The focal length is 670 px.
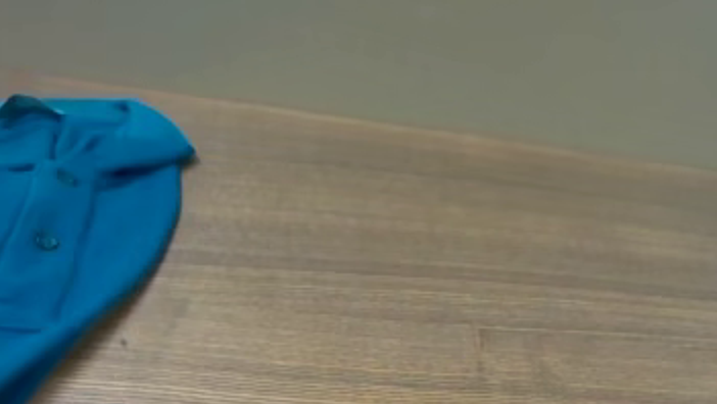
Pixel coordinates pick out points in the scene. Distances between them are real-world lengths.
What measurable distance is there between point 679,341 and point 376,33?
1.171 ft

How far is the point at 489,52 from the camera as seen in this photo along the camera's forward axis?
58.6cm

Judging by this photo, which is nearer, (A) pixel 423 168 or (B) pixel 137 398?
(B) pixel 137 398

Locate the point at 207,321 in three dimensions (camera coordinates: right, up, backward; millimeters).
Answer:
(-78, -63, -368)

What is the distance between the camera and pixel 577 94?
1.971 ft

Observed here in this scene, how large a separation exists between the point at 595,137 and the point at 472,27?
0.543 feet

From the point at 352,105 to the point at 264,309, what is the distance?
0.941 ft

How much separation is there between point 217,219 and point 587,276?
0.827 ft

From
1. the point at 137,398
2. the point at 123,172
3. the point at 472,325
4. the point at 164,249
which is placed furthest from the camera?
the point at 123,172

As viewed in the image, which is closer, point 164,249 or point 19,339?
point 19,339

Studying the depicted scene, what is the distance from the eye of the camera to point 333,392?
1.089 ft

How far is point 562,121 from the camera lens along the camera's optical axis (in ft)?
2.020

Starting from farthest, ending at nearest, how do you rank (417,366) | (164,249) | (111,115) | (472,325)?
(111,115), (164,249), (472,325), (417,366)

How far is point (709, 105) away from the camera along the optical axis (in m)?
0.595

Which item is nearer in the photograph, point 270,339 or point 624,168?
point 270,339

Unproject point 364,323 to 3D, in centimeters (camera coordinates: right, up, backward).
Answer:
(0.5, -6.9, -37.9)

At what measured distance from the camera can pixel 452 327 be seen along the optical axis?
15.04 inches

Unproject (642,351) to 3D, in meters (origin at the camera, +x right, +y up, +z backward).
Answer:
(0.171, -0.091, -0.379)

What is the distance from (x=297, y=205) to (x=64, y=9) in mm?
282

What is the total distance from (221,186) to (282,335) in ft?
0.529

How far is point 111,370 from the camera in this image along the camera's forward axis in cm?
33.4

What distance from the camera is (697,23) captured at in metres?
0.555

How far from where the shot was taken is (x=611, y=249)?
47.5 centimetres
